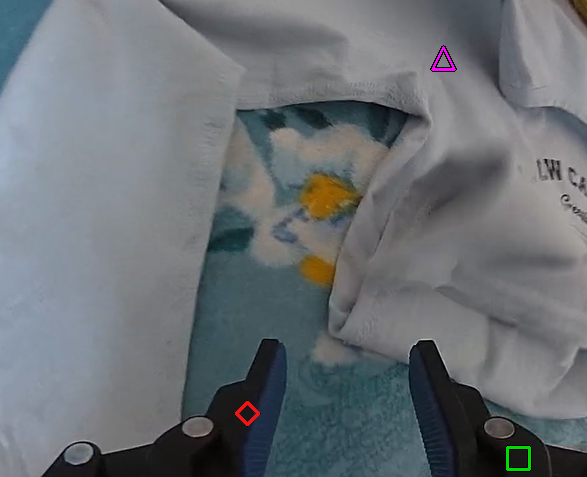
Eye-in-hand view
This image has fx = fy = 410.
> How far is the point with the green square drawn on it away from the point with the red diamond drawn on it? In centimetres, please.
5.8 cm
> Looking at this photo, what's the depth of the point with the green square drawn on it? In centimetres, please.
6.1 cm
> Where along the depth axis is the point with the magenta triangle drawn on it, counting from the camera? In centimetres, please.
19.1 cm
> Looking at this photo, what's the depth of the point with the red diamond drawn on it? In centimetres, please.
8.5 cm
